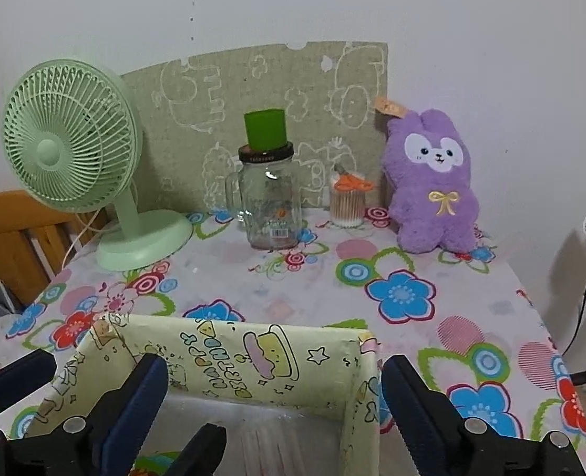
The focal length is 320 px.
As for pixel (x=253, y=205) and pixel (x=59, y=153), the farther away is pixel (x=253, y=205).
From the lens, pixel (x=222, y=101) is about 0.487 m away.
Of the pair pixel (x=400, y=302) and pixel (x=434, y=122), the one farther out is pixel (x=434, y=122).
Pixel (x=379, y=49) lies at roughly 0.425 m from the camera.
